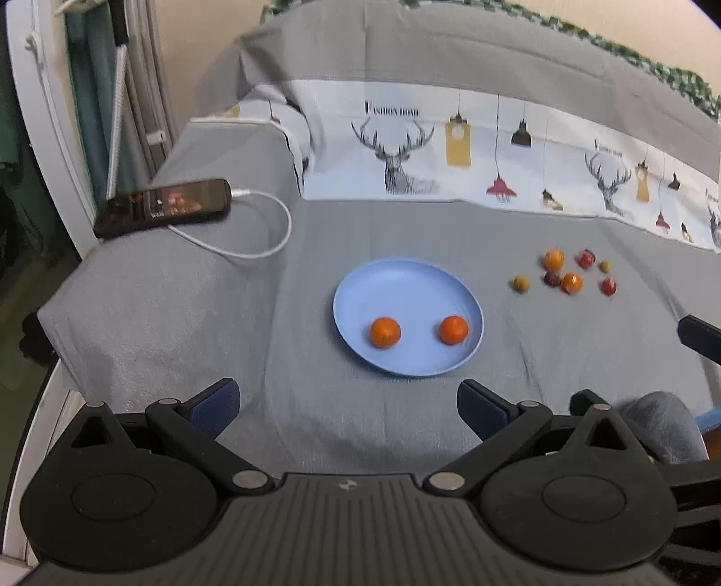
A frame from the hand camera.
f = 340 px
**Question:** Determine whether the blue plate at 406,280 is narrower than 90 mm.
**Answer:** no

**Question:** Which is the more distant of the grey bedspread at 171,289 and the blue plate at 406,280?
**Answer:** the blue plate

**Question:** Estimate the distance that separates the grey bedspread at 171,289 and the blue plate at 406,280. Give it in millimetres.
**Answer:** 325 mm

